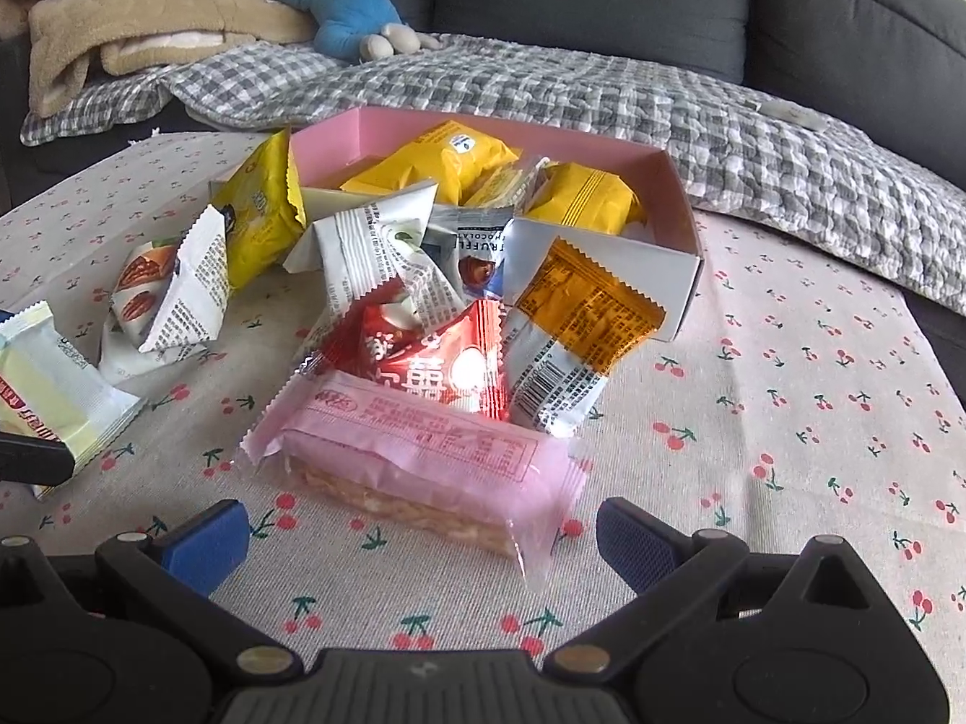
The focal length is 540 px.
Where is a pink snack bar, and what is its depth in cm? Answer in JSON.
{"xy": [468, 478], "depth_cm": 14.1}
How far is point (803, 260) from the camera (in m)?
0.33
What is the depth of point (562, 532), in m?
0.16
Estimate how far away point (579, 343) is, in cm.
17.6
